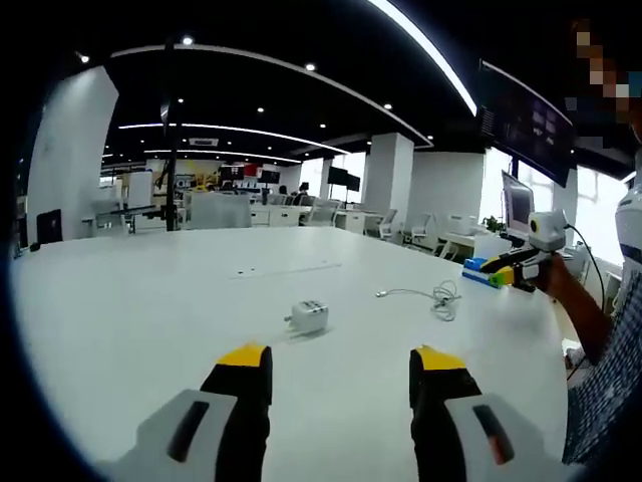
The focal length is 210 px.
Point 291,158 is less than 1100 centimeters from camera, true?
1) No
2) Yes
2
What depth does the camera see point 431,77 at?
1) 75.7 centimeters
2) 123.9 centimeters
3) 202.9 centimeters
3
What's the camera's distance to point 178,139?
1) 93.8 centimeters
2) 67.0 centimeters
2
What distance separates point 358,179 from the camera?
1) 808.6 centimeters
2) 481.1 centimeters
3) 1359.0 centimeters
2
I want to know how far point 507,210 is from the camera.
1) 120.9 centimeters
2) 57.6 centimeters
2
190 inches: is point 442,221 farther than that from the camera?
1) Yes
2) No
2
